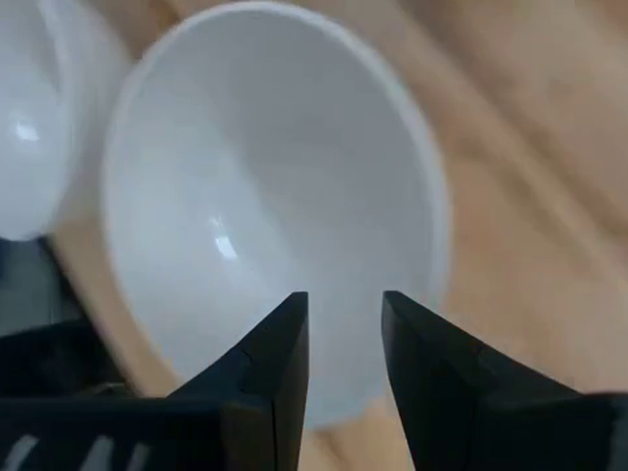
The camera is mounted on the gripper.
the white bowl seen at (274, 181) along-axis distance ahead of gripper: 5 inches
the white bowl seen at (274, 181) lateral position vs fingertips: 1 inch to the left
